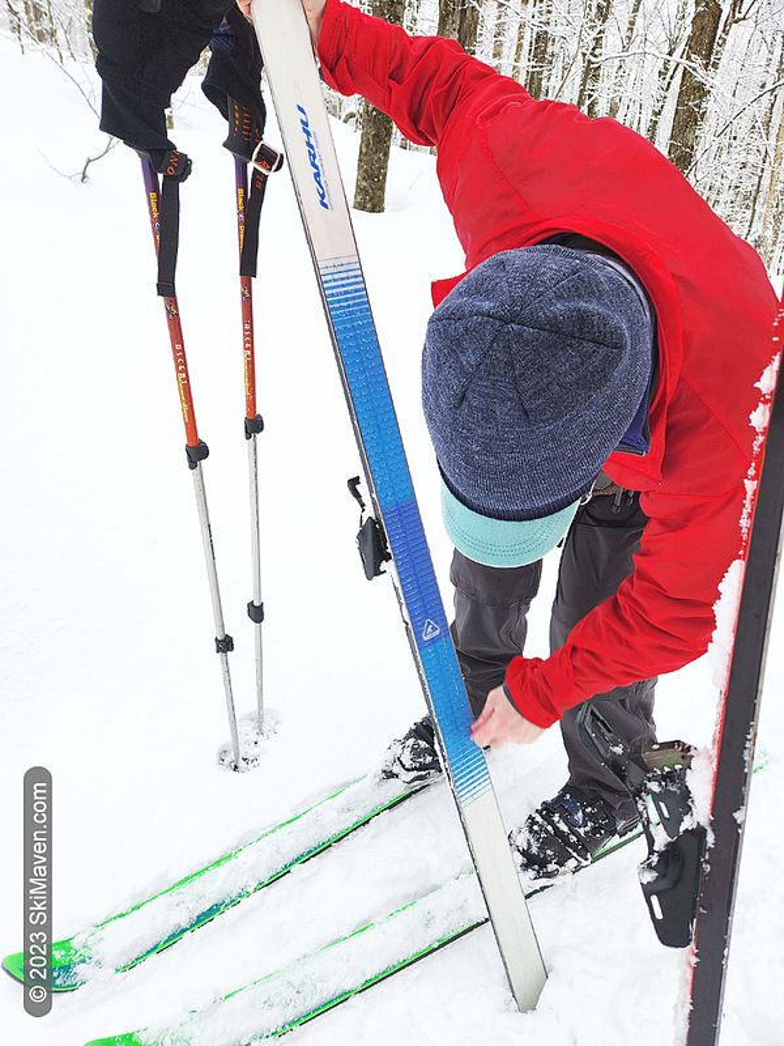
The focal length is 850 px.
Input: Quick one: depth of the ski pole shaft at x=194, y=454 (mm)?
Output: roughly 1381 millimeters
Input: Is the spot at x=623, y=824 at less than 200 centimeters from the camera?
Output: yes
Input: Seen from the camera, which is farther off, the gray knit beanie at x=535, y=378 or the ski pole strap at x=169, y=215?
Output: the ski pole strap
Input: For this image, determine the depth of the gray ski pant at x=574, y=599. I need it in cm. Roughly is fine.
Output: roughly 136 centimeters
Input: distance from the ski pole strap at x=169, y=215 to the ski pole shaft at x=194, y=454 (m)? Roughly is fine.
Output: roughly 0.37 meters
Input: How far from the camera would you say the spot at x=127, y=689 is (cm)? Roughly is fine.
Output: roughly 178 centimeters
